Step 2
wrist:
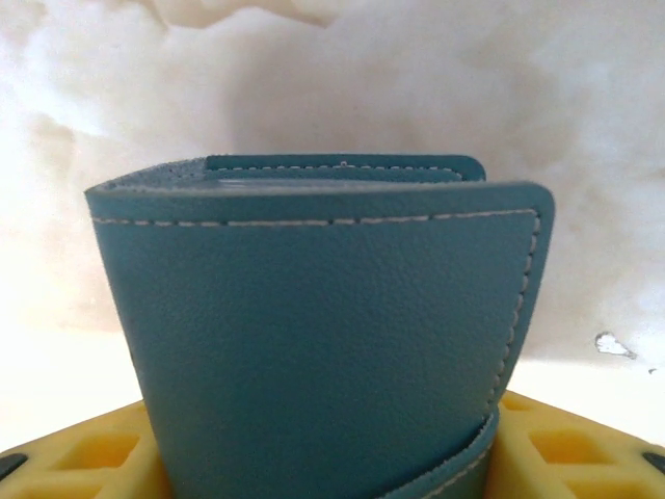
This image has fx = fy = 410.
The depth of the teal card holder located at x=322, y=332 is 5.3 centimetres.
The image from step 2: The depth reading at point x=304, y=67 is 8.8 centimetres.
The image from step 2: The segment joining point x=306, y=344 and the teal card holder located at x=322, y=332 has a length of 0.3 centimetres.
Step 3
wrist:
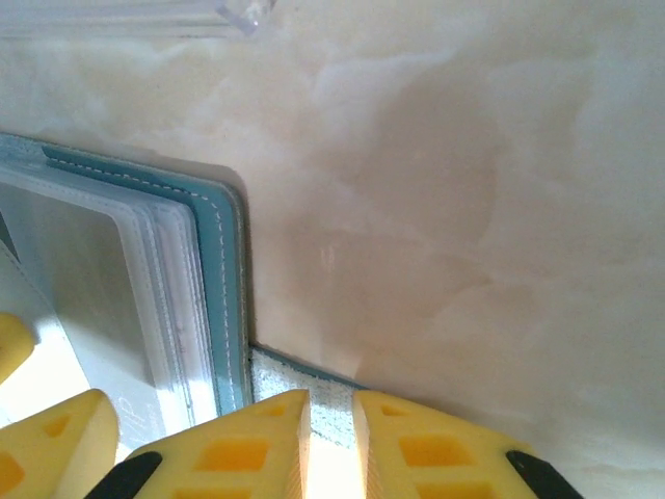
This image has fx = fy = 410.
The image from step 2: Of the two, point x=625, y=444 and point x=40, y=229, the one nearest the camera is point x=625, y=444.
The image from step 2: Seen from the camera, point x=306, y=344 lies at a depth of 5.3 centimetres.
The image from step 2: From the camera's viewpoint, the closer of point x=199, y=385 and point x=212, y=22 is point x=199, y=385.
